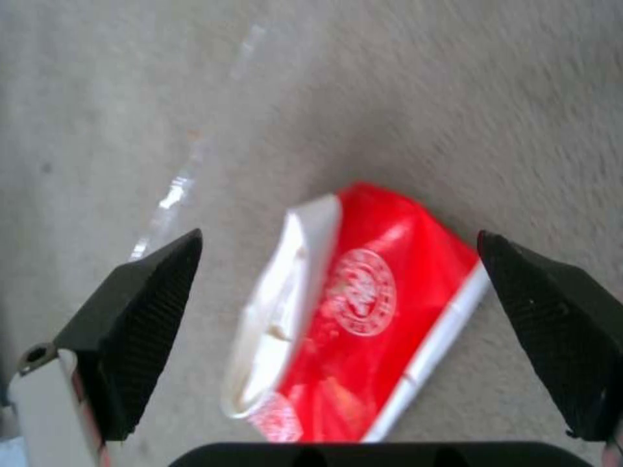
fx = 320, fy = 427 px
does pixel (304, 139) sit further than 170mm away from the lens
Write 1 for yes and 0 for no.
1
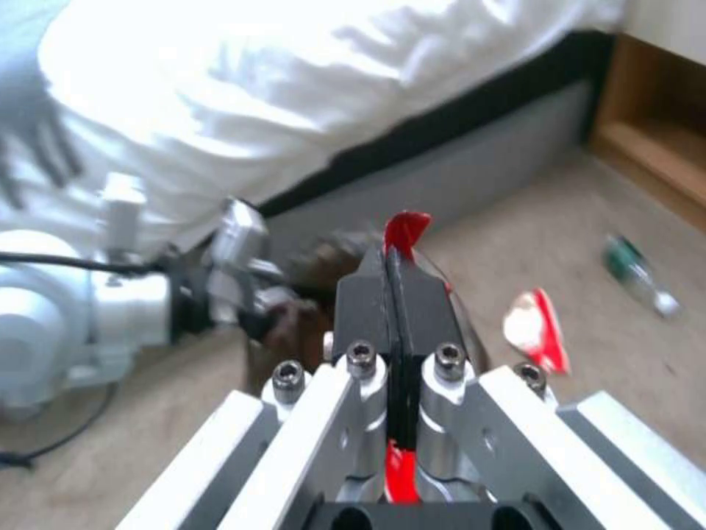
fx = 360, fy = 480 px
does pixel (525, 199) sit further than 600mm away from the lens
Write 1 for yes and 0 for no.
1
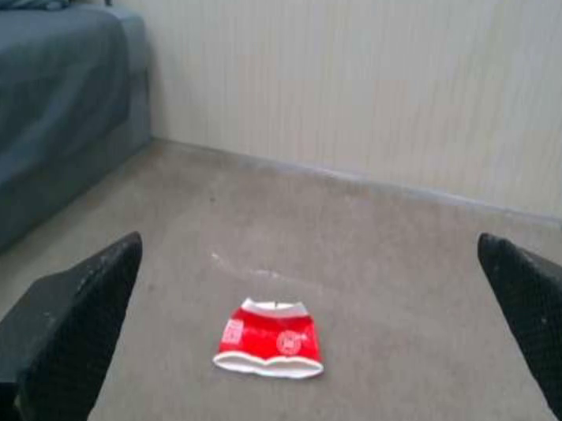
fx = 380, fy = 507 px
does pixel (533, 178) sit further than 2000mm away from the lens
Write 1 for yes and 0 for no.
0
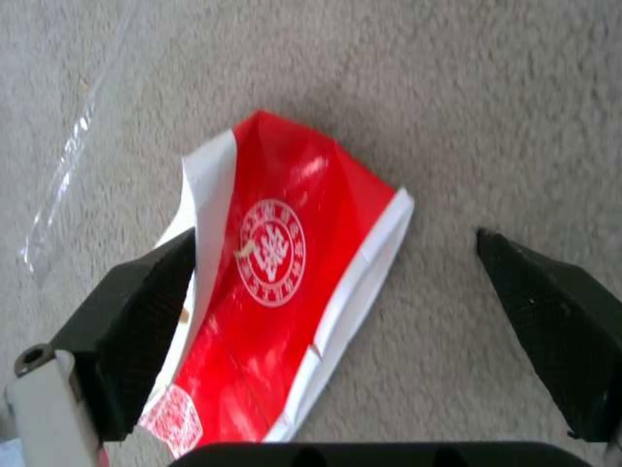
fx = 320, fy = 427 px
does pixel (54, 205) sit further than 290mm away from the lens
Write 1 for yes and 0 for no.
0
